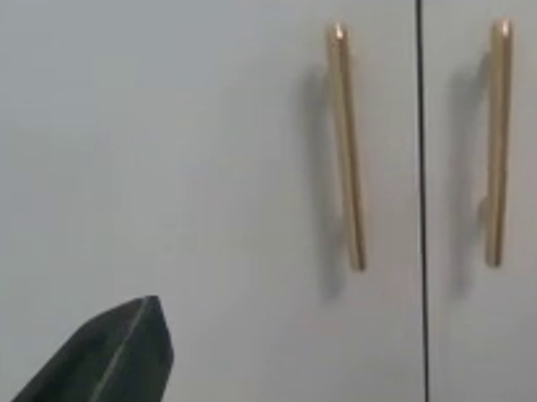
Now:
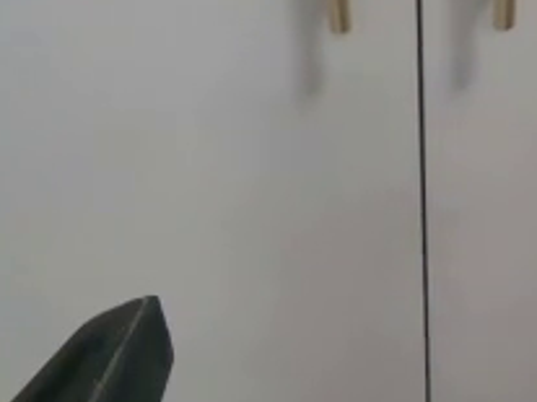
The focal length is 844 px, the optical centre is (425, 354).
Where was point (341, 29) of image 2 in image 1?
[359, 267]
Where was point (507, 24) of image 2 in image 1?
[497, 261]
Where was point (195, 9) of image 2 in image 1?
[237, 244]
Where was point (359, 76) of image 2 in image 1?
[372, 288]
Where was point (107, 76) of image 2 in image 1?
[161, 292]
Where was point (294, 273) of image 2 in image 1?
out of view
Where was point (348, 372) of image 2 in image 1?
out of view
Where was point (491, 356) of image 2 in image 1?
out of view
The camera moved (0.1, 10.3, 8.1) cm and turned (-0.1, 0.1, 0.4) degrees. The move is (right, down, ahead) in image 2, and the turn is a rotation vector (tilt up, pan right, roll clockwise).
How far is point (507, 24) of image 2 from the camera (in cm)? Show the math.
In image 1: (497, 261)
Lens distortion: small
Without the rotation = (497, 261) rotated by (0.1, -0.1, -0.4) degrees = (495, 259)
Parallax in y = 259 − 24 = 235 px
Pixels from centre = 259 − 354 = -95 px
Depth = (focal length × move down − pixels from centre × move ahead) ÷ parallax = (844 × 10.3 − (-95) × 8.1) ÷ 235 = (8693.2 − (-769.5)) ÷ 235 = 9462.7 ÷ 235 = 40.3 cm
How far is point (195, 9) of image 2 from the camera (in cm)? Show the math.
In image 1: (237, 244)
Lens distortion: small
Without the rotation = (237, 244) rotated by (0.1, -0.1, -0.4) degrees = (235, 244)
Parallax in y = 244 − 9 = 235 px
Pixels from centre = 244 − 354 = -110 px
Depth = (focal length × move down − pixels from centre × move ahead) ÷ parallax = (844 × 10.3 − (-110) × 8.1) ÷ 235 = (8693.2 − (-891)) ÷ 235 = 9584.2 ÷ 235 = 40.8 cm
